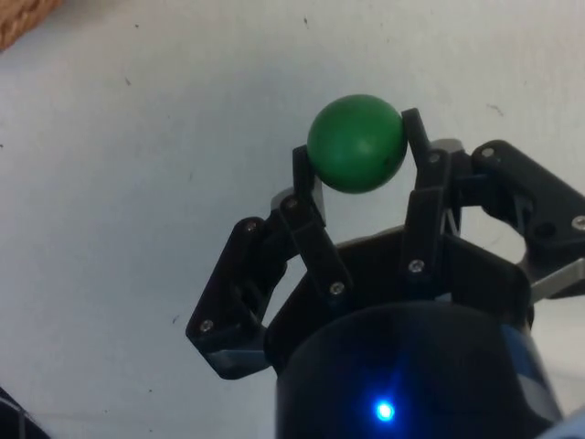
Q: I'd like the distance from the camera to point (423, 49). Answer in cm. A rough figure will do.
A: roughly 37 cm
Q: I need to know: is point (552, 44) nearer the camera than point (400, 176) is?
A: yes
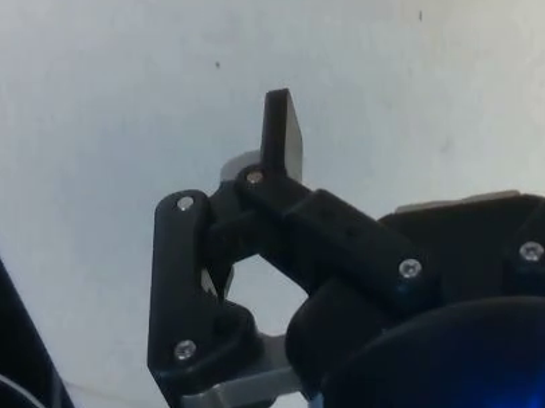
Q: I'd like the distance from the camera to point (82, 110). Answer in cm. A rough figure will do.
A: roughly 49 cm
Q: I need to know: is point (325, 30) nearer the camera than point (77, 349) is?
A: yes
